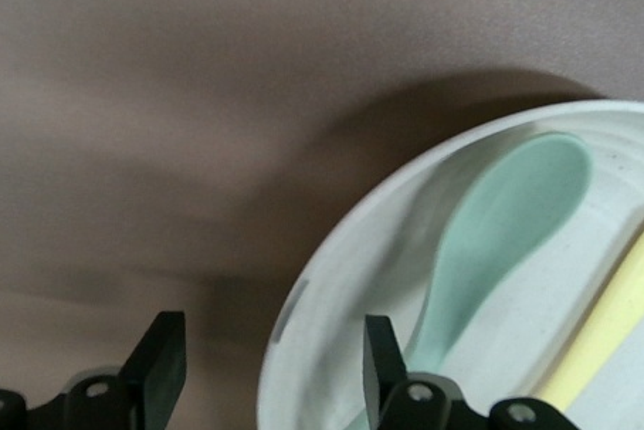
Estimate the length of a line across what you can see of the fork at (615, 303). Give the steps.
Actual size ~ 1.9 cm
Edge pixels: (601, 293), (640, 322)
Size in pixels = sqrt((640 - 601)**2 + (322 - 293)**2) = 49 px
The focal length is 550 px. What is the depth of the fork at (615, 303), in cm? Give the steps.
Distance = focal length * actual size / size in pixels = 550 * 1.9 / 49 = 21.3 cm
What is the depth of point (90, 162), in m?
0.163
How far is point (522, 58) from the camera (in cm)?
17.8
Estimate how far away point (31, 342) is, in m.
0.179
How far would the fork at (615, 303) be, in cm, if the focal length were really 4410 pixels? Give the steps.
Distance = focal length * actual size / size in pixels = 4410 * 1.9 / 49 = 171.0 cm
